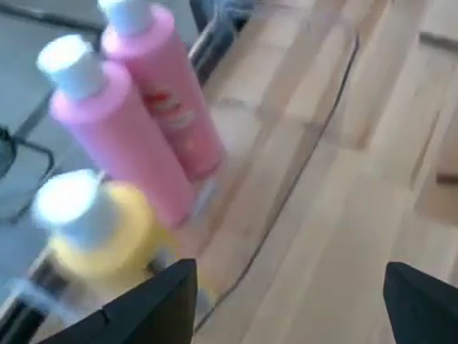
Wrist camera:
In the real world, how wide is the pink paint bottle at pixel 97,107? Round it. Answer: ~5 centimetres
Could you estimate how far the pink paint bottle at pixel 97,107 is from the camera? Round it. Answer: ~22 centimetres
